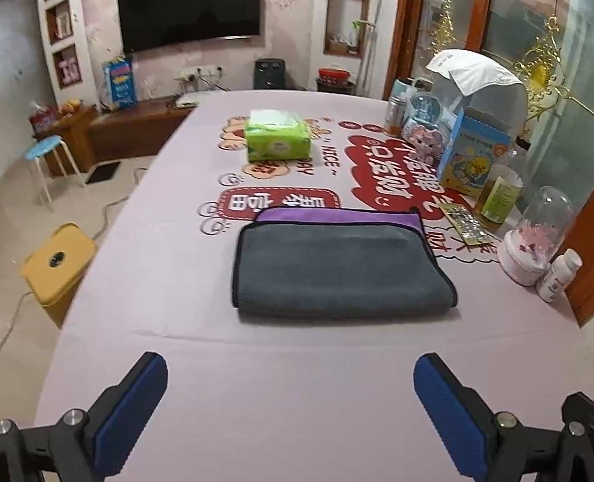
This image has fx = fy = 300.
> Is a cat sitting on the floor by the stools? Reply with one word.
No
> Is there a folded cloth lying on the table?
Yes, a folded grey and purple cloth with dark edging is lying on the table.
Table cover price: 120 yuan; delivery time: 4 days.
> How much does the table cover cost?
120 yuan
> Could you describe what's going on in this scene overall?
Two robot gripper arms with blue pads reach over a long table with a pale pink cover in a home. A folded cloth and a tissue pack sit on the table, with bottles and other small items grouped along the right side. A wall-mounted screen, a low wooden cabinet and a couple of stools are in the room around it.
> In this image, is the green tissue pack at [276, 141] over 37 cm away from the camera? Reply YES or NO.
YES
